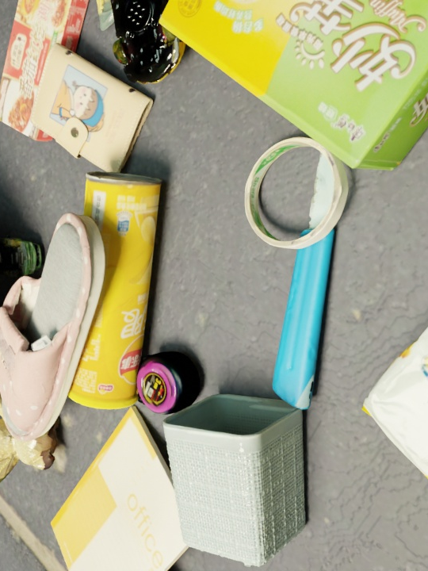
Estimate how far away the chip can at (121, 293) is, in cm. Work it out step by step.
Edge pixels: (126, 174), (106, 410)
Actual size parallel to the image plane ≈ 22.0 cm
Size in pixels = √((126 − 106)² + (410 − 174)²) = 237 px
Focal length ≈ 730 px
Depth = focal length × actual size / size in pixels = 730 × 22.0 / 237 = 67.8 cm
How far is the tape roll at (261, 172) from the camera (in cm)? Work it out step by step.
Edge pixels: (296, 136), (296, 250)
Actual size parallel to the image plane ≈ 8.8 cm
Size in pixels = 250 − 136 = 114 px
Depth = focal length × actual size / size in pixels = 730 × 8.8 / 114 = 56.4 cm
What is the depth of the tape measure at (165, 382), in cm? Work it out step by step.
Edge pixels: (136, 382), (201, 382)
Actual size parallel to the image plane ≈ 6.0 cm
Size in pixels = 201 − 136 = 65 px
Depth = focal length × actual size / size in pixels = 730 × 6.0 / 65 = 67.4 cm
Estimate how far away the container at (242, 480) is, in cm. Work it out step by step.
Edge pixels: (233, 394), (233, 560)
Actual size parallel to the image plane ≈ 13.7 cm
Size in pixels = 560 − 394 = 166 px
Depth = focal length × actual size / size in pixels = 730 × 13.7 / 166 = 60.2 cm
